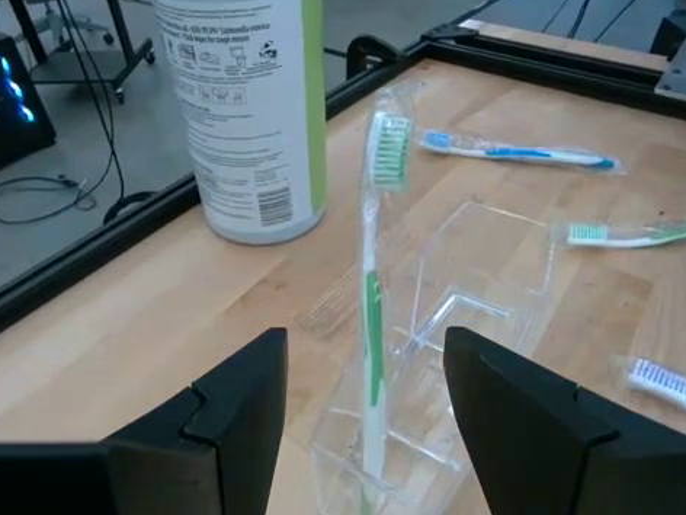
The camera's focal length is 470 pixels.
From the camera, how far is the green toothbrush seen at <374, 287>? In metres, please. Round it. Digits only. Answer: 0.20
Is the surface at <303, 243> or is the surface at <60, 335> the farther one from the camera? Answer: surface at <303, 243>
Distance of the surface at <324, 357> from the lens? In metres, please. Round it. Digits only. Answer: 0.30
